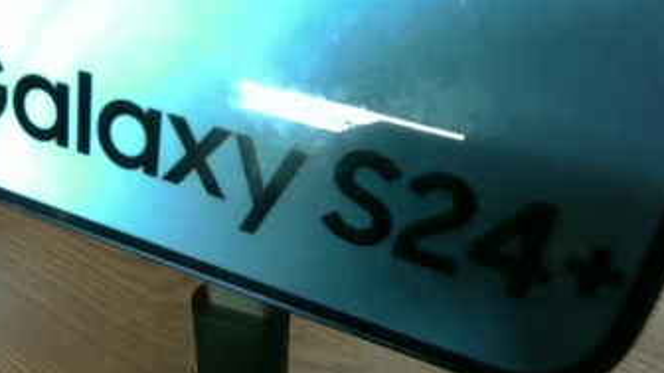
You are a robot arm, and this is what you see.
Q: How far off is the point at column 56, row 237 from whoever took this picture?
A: ~19.8 inches
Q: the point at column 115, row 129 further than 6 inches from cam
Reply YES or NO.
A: NO
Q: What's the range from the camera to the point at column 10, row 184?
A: ~2.8 inches
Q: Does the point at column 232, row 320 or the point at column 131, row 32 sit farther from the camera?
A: the point at column 232, row 320
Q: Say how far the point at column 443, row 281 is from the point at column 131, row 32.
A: ~1.5 inches
